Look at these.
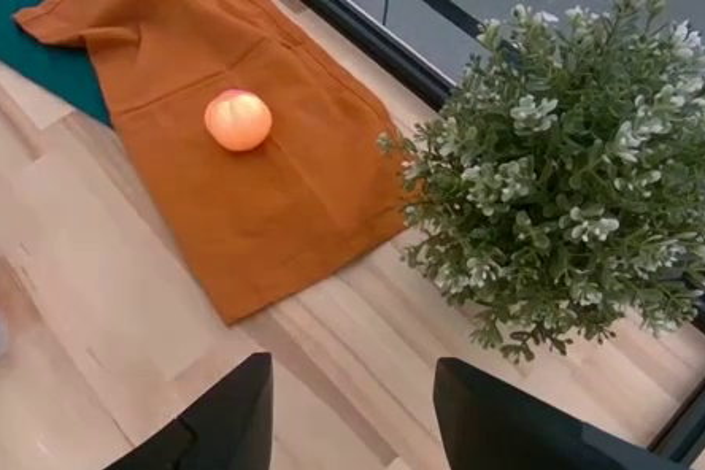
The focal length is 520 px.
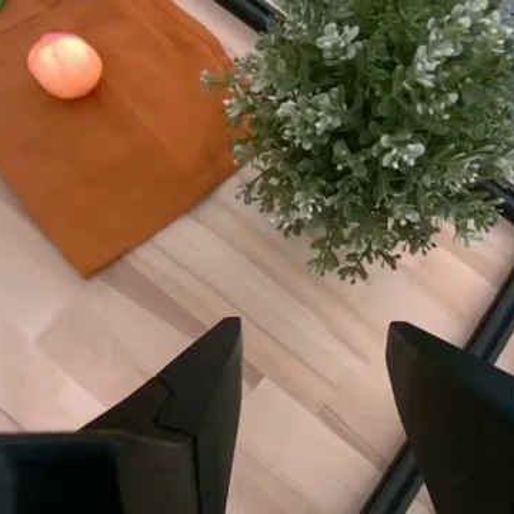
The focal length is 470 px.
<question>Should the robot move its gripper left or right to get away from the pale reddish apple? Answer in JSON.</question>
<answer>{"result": "right"}</answer>
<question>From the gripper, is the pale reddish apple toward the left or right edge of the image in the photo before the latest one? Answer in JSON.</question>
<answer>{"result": "left"}</answer>
